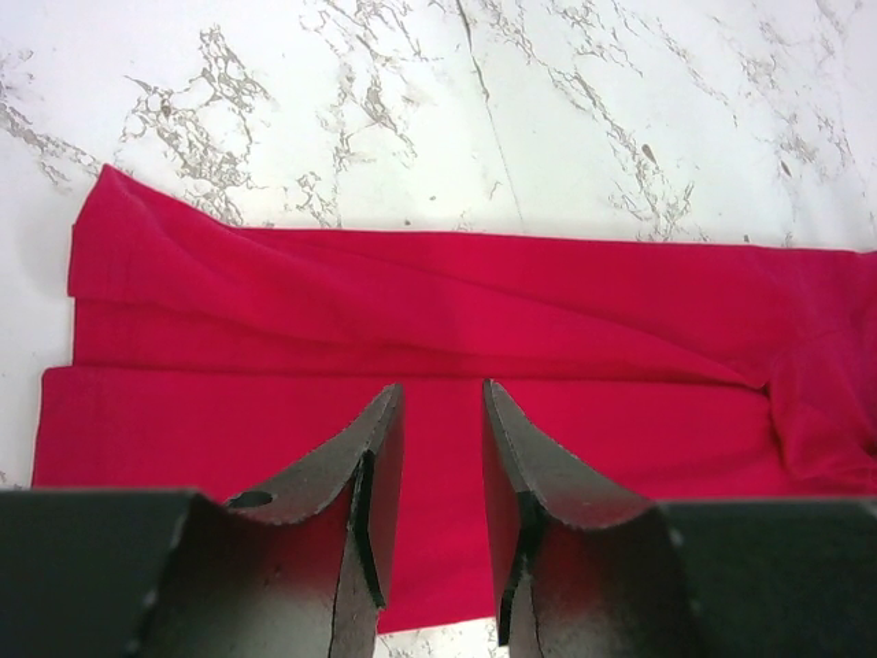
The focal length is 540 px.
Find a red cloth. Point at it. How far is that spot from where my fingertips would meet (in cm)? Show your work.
Where the fingertips would meet: at (440, 398), depth ≈ 14.9 cm
Red cloth: at (699, 370), depth ≈ 33.3 cm
Forward = object depth − fingertip depth = 33.3 − 14.9 = 18.4 cm
Right of the fingertips ≈ 15.9 cm
Down from the fingertips ≈ 0.6 cm
Total distance = √(forward² + right² + down²) = √(18.4² + 15.9² + 0.6²) = 24.3 cm
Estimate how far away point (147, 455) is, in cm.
23.7
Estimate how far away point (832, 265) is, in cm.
38.9
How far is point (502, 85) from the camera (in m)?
0.340
